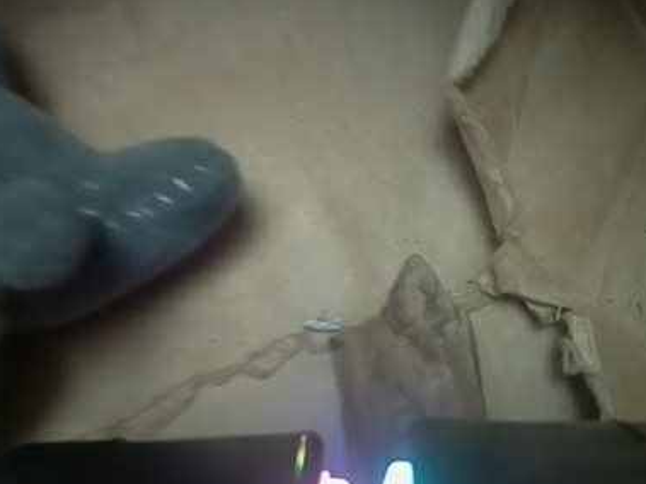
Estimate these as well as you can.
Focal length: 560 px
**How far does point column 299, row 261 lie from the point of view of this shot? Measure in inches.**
Around 3.9in.

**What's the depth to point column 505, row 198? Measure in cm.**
Around 9.4cm.

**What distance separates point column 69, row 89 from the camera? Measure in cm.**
Around 10.1cm.

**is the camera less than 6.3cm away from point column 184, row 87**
No.

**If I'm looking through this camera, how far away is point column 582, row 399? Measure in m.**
Around 0.097m.

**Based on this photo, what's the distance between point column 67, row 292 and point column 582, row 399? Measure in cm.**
Around 8.6cm.

